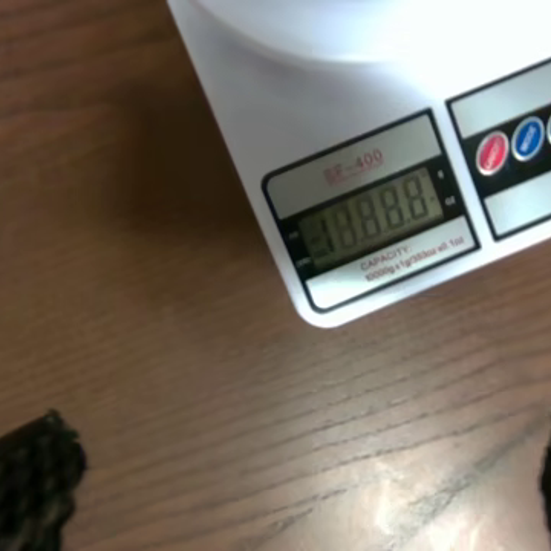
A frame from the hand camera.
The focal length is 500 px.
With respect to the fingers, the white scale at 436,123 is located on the right.
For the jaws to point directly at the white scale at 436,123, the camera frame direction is up.
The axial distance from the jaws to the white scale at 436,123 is 11.6 cm.
